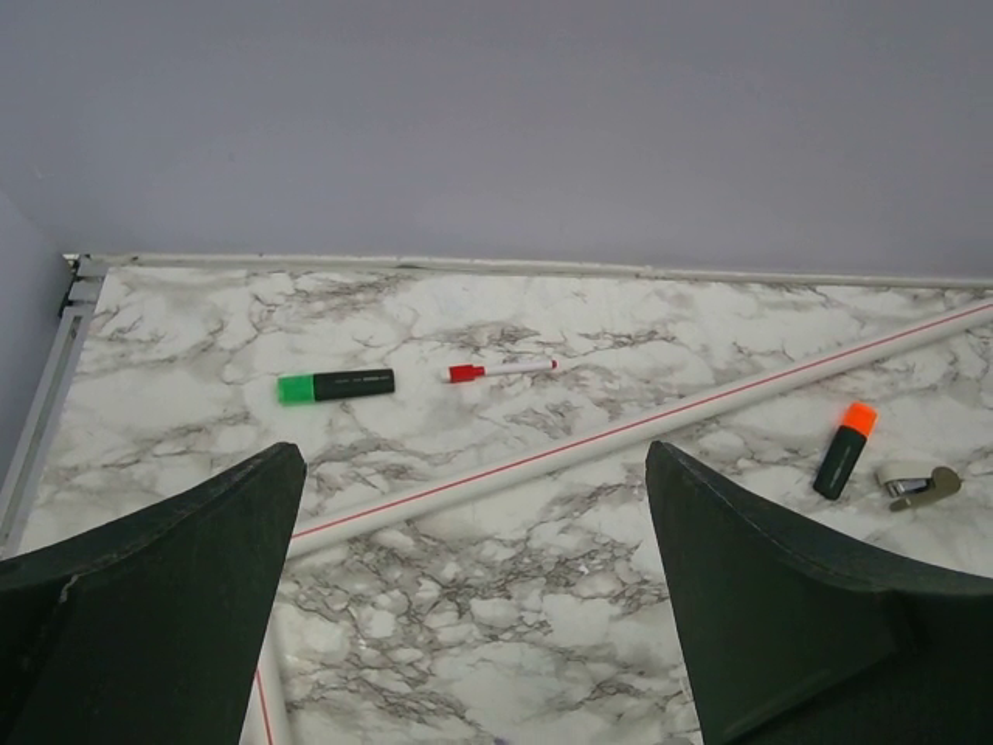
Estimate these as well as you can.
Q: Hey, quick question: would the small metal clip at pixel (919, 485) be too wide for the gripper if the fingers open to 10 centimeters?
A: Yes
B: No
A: B: No
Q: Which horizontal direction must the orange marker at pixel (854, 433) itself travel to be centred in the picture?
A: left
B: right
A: A: left
